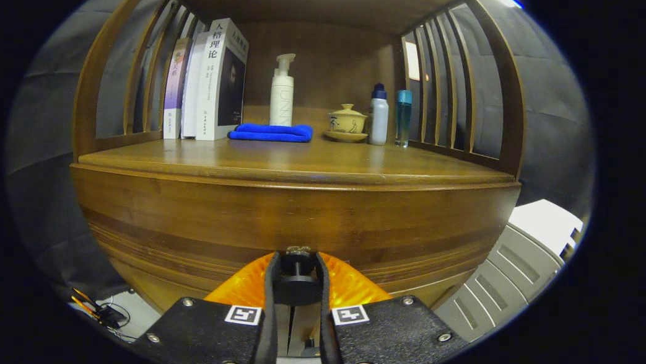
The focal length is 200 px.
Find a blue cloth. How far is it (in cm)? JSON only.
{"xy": [251, 132], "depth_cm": 33.1}
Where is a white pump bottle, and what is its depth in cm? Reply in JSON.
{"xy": [281, 101], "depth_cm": 35.7}
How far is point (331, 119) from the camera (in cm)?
37.6
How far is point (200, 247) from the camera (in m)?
0.138
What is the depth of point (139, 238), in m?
0.136
